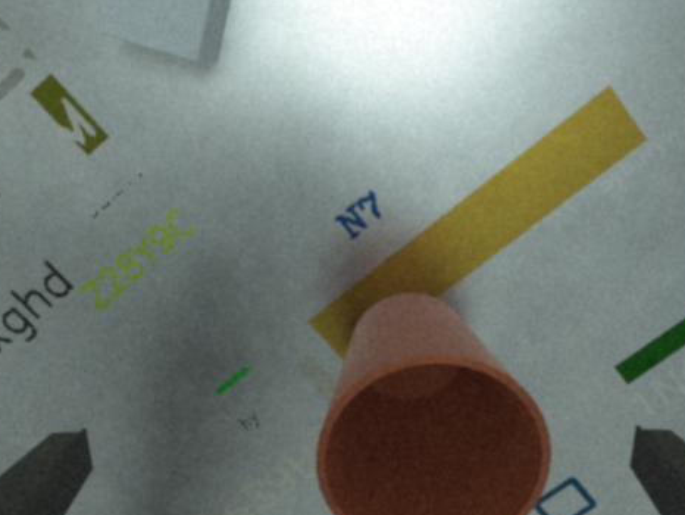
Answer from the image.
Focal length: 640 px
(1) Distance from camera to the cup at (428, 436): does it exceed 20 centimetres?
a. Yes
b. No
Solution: a
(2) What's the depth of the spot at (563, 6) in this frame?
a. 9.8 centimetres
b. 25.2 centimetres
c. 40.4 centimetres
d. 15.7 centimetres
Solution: b
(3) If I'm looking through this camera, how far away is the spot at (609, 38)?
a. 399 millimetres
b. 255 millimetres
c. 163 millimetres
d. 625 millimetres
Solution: b
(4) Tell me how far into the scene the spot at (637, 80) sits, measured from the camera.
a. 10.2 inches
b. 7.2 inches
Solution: a
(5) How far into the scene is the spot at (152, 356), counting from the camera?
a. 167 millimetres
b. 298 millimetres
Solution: b
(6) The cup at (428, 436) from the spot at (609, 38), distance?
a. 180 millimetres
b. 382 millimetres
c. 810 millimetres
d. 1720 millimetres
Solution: a
